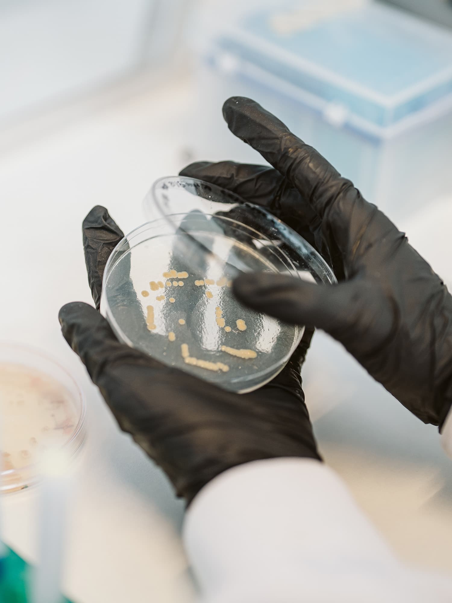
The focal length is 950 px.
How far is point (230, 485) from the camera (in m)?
0.338
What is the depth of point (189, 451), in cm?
34.7
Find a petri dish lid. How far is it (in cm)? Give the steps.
Location: (233, 210)
Edges: (150, 190), (332, 272)
Size in the image = √((332 - 150)² + (272 - 190)²) = 200 px
Real size ≈ 9.1 cm
Distance = focal length · real size / size in the image = 950 · 9.1 / 200 = 43.2 cm
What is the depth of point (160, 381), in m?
0.355
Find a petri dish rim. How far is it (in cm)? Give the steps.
Location: (155, 225)
Edges: (108, 261), (301, 335)
Size in the image = √((301 - 108)² + (335 - 261)²) = 207 px
Real size ≈ 8.7 cm
Distance = focal length · real size / size in the image = 950 · 8.7 / 207 = 39.9 cm
